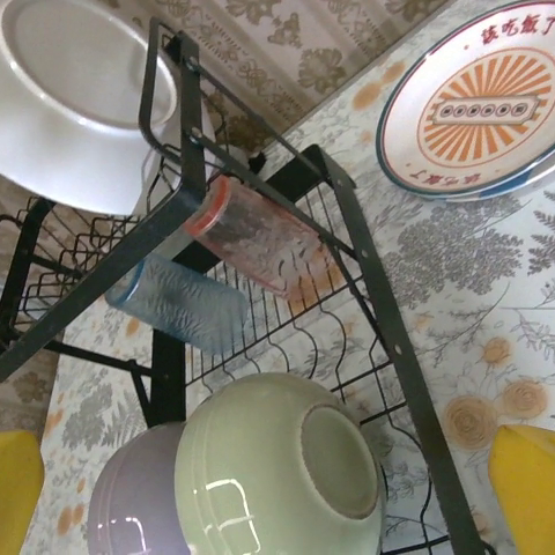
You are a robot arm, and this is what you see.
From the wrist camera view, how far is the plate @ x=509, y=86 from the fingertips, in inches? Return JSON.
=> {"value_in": 17}
